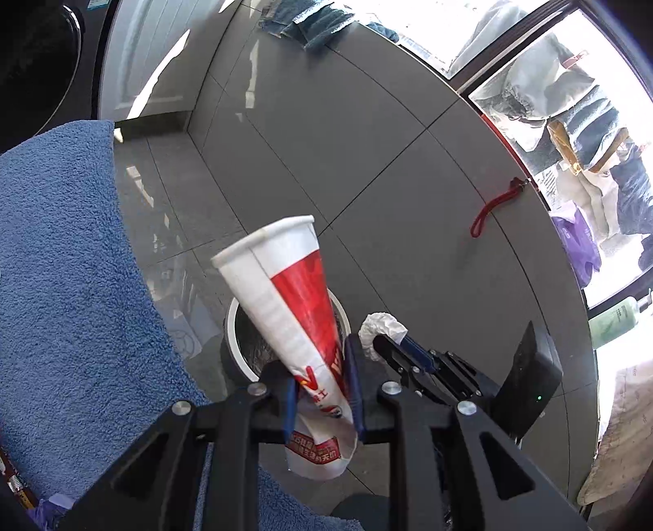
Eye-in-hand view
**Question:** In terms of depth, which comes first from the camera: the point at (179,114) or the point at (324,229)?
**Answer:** point at (324,229)

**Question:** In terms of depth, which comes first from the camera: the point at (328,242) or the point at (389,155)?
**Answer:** point at (389,155)

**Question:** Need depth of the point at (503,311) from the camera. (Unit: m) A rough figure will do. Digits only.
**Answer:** 0.36

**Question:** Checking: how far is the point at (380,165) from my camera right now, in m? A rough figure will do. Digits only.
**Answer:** 0.42

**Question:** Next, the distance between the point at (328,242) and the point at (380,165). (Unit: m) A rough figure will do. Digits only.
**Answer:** 0.22

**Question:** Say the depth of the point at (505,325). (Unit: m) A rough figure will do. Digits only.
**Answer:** 0.36

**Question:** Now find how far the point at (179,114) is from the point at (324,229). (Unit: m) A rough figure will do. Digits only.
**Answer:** 0.92

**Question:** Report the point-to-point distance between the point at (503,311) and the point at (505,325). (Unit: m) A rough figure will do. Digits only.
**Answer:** 0.03

